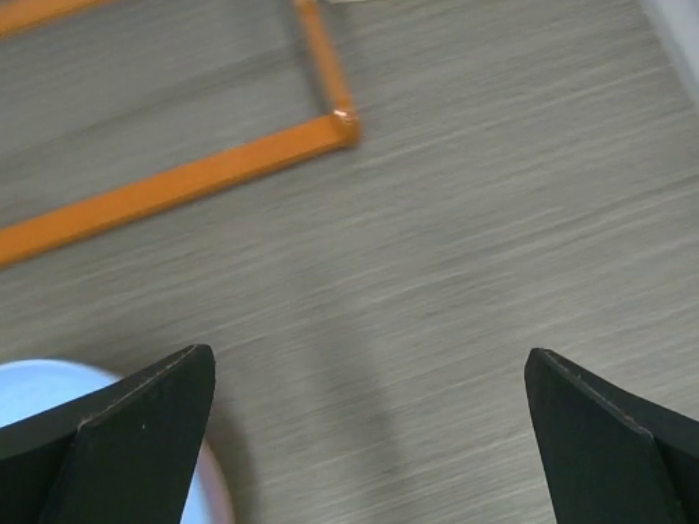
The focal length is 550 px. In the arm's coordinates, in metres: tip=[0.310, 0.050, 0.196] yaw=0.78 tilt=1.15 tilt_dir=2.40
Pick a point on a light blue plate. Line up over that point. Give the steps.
Light blue plate: at (3, 395)
Spot straight below the gripper: (399, 410)
Offset right in the image: about -0.210 m
Offset up in the image: about 0.002 m
Image right, in the arm's axes = (cos(yaw), sin(yaw)) = (cos(0.78), sin(0.78)) = (0.711, 0.703)
Image up, in the arm's axes = (-sin(yaw), cos(yaw)) = (-0.703, 0.711)
Move = offset right * image right + offset up * image up = -0.210 * (0.711, 0.703) + 0.002 * (-0.703, 0.711) = (-0.151, -0.146) m
Target = tip + move = (0.310, 0.050) + (-0.151, -0.146) = (0.159, -0.096) m
Length of the move = sqrt((-0.151)^2 + (-0.146)^2) = 0.210 m
Lined up to begin with (within 0.02 m)? 0.210 >= 0.02, so no
